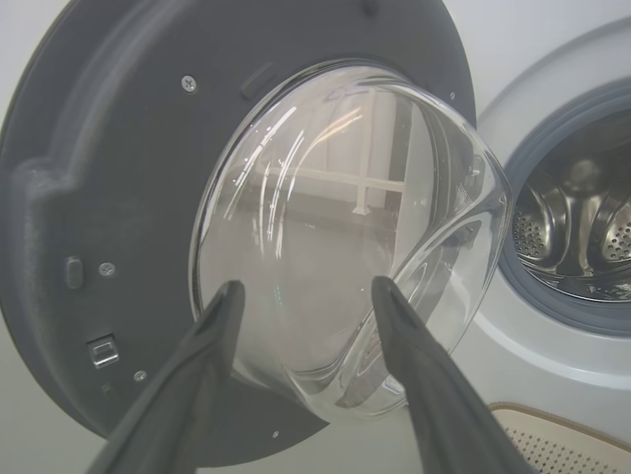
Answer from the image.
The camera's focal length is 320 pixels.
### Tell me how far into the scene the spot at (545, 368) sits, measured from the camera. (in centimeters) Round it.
50 cm

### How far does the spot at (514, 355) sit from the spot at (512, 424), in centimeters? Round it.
14 cm

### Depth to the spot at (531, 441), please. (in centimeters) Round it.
53 cm

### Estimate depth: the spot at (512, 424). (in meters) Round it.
0.54 m

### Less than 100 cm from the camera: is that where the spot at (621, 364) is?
yes

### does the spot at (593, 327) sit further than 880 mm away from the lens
no

